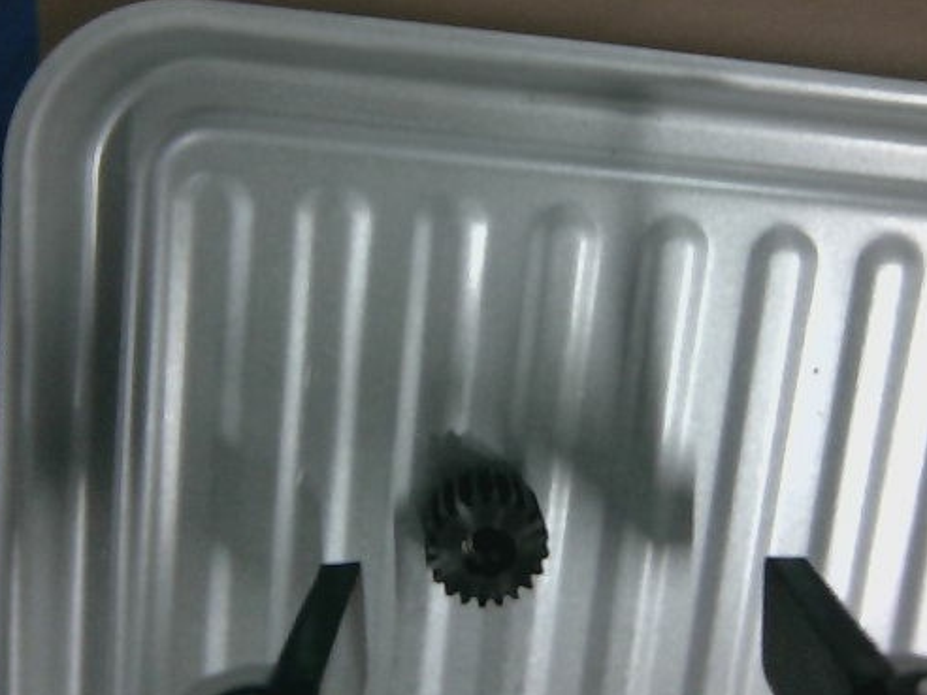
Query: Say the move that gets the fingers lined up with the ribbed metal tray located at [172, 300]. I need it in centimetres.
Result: left 7 centimeters / up 6 centimeters
